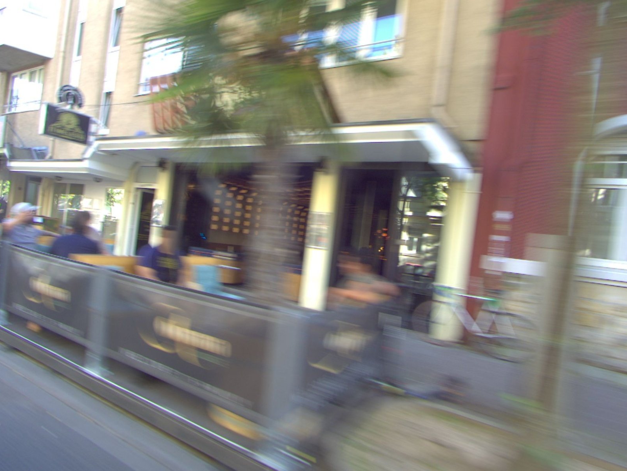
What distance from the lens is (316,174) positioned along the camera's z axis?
796 centimetres

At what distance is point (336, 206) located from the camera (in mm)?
7752

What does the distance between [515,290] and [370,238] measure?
254 inches

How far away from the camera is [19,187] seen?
14.8 m

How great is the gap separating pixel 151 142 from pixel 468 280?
719 centimetres

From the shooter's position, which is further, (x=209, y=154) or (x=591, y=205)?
(x=209, y=154)

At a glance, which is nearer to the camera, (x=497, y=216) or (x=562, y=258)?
(x=562, y=258)

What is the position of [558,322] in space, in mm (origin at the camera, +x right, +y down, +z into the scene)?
(1469, 500, 2333)

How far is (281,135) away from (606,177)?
82.6 inches

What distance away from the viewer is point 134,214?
11.2m

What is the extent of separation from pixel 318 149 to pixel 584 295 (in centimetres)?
214

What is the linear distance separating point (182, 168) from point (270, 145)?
129cm

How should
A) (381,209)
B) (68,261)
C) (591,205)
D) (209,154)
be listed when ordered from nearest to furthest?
(591,205)
(209,154)
(68,261)
(381,209)

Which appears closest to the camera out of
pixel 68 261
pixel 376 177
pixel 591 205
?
pixel 591 205

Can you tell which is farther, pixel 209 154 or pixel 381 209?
pixel 381 209

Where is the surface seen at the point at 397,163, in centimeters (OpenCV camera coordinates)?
(153, -128, 717)

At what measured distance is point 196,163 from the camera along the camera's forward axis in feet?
11.4

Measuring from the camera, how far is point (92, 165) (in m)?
10.2

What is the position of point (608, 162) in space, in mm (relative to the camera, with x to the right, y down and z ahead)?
(1715, -406, 2291)

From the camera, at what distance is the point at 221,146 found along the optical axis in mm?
3506

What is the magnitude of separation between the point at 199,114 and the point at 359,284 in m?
1.83

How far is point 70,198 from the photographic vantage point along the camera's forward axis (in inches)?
557

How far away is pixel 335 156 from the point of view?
362 cm
